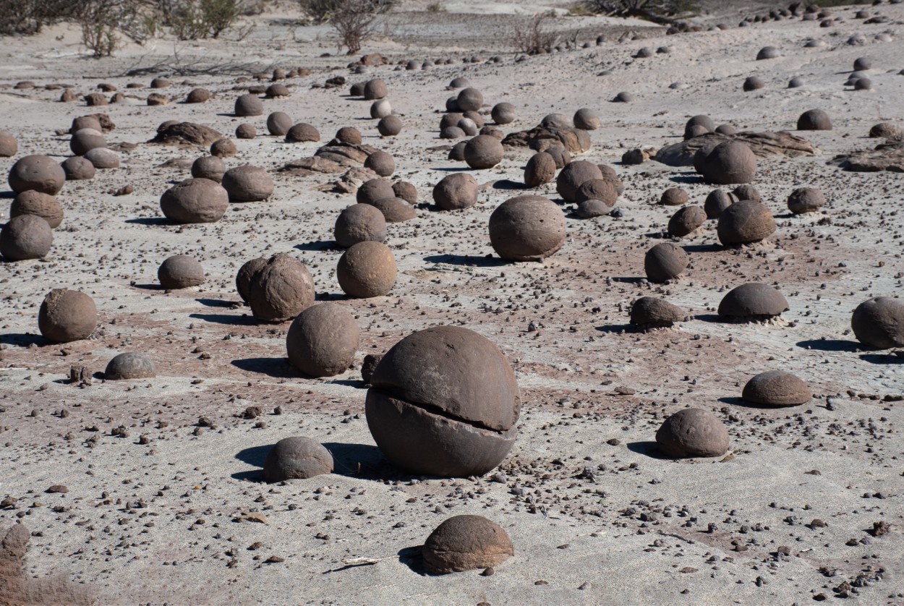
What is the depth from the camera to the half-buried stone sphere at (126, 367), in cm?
682.0
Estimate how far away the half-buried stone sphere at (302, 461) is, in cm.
516.8
